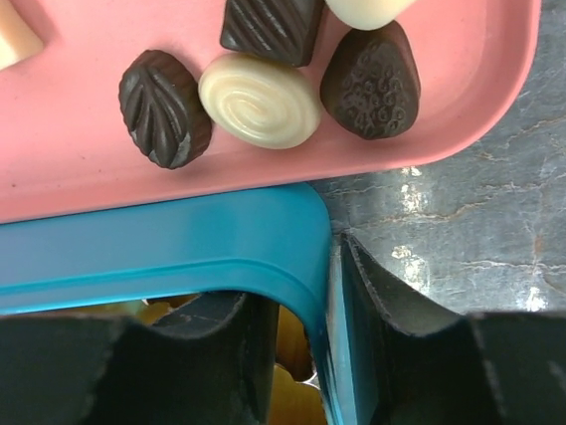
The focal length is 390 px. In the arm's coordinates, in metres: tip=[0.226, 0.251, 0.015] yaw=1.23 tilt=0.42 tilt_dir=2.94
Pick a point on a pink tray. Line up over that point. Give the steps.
Pink tray: at (100, 6)
Spot straight below the gripper: (312, 238)
Error right in the picture ≈ -0.061 m
Error up in the picture ≈ 0.083 m
Picture right, in the arm's axes = (cos(yaw), sin(yaw)) = (cos(1.23), sin(1.23)) = (0.334, 0.942)
Picture up, in the arm's axes = (-sin(yaw), cos(yaw)) = (-0.942, 0.334)
Move = error right × picture right + error up × picture up = -0.061 × (0.334, 0.942) + 0.083 × (-0.942, 0.334) = (-0.099, -0.030) m
Goal = tip + move = (0.226, 0.251) + (-0.099, -0.030) = (0.127, 0.221) m
Distance to move = √((-0.099)² + (-0.030)²) = 0.103 m
Lined up before the move (within 0.02 m)? 0.103 ≥ 0.02, so no
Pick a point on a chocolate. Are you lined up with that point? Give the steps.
Chocolate: at (275, 3)
Spot straight below the gripper: (312, 238)
Error right in the picture ≈ -0.008 m
Error up in the picture ≈ 0.083 m
Picture right, in the arm's axes = (cos(yaw), sin(yaw)) = (cos(1.23), sin(1.23)) = (0.334, 0.942)
Picture up, in the arm's axes = (-sin(yaw), cos(yaw)) = (-0.942, 0.334)
Move = error right × picture right + error up × picture up = -0.008 × (0.334, 0.942) + 0.083 × (-0.942, 0.334) = (-0.081, 0.020) m
Goal = tip + move = (0.226, 0.251) + (-0.081, 0.020) = (0.145, 0.271) m
Distance to move = √((-0.081)² + 0.020²) = 0.083 m
Lined up (within 0.02 m)? 0.083 ≥ 0.02, so no
